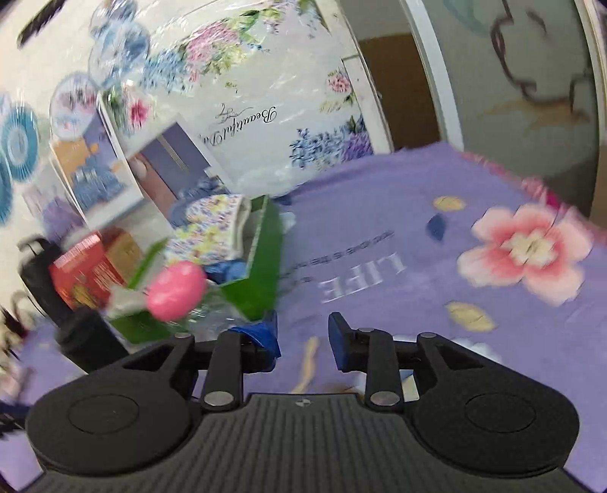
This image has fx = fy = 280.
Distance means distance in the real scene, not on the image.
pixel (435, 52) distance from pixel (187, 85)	49.0 centimeters.
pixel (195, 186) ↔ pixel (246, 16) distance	36.2 centimeters.
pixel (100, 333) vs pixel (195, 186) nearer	Pixel (100, 333).
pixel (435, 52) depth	42.0 centimeters.
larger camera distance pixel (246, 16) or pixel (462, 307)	Pixel (246, 16).
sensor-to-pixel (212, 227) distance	43.3 centimeters.
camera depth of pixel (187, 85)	44.1 centimeters.
